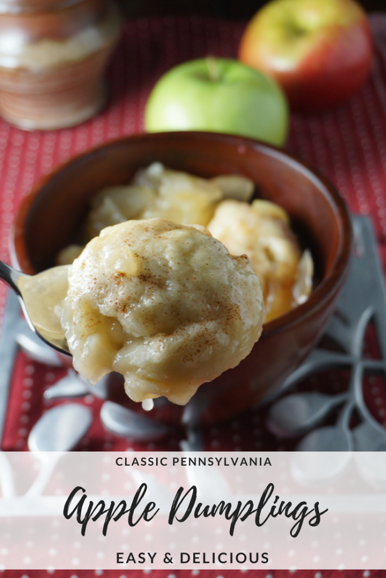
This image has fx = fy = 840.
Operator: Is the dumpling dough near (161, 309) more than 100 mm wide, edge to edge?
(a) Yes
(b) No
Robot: (b) No
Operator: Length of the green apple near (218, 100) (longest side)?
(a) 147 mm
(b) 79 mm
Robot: (b) 79 mm
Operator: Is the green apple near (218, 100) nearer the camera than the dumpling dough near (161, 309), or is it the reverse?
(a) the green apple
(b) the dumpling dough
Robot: (b) the dumpling dough
